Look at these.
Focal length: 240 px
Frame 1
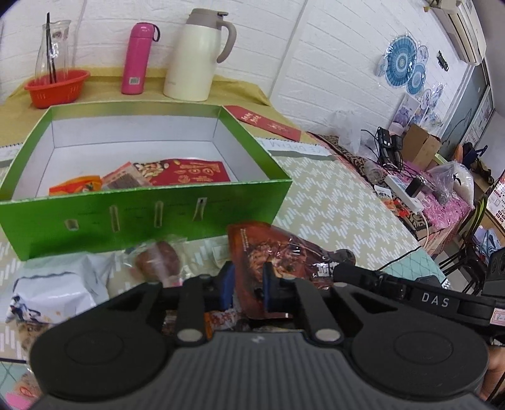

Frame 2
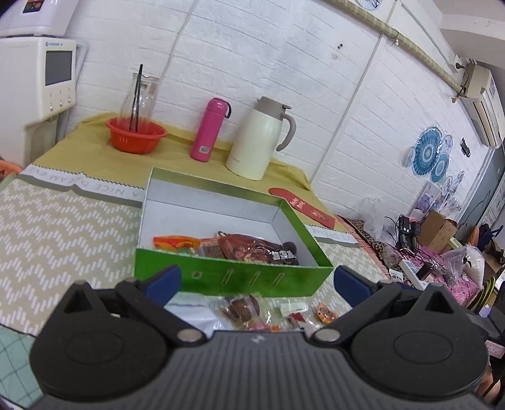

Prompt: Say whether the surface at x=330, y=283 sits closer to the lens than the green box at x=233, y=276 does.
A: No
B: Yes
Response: A

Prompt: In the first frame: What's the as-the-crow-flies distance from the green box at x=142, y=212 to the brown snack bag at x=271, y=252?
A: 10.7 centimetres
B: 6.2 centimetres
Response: A

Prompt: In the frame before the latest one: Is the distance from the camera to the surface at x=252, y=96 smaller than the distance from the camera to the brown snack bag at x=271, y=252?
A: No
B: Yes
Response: A

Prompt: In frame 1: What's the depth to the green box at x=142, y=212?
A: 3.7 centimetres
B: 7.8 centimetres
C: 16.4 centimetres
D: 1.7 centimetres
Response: C

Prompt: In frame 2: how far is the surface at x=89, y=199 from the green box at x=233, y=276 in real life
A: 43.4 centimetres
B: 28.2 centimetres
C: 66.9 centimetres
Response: B

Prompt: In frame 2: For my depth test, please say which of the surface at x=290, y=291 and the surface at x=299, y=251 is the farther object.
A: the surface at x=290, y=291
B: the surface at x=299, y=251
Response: B

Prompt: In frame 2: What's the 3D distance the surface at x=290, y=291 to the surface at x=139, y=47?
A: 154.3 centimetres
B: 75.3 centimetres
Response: B

